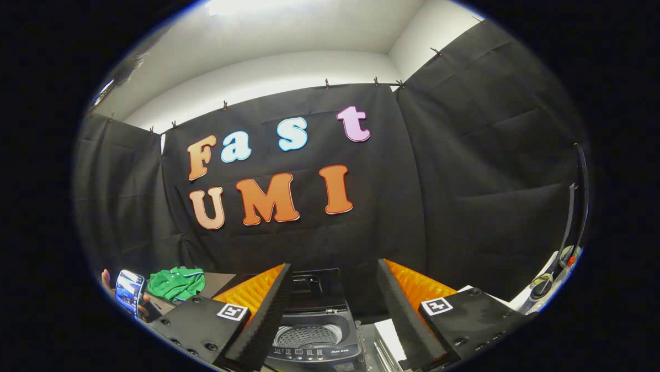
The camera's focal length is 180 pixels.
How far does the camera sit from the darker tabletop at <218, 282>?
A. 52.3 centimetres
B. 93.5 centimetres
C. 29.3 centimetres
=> A.
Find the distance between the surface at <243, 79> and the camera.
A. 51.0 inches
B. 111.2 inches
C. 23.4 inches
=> A.
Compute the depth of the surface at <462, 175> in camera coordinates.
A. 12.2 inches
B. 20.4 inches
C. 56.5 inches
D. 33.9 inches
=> D.
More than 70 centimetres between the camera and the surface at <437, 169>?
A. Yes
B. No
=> A.
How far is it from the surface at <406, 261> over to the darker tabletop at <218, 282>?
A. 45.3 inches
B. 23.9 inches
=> A.
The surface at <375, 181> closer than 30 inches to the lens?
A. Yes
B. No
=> B.
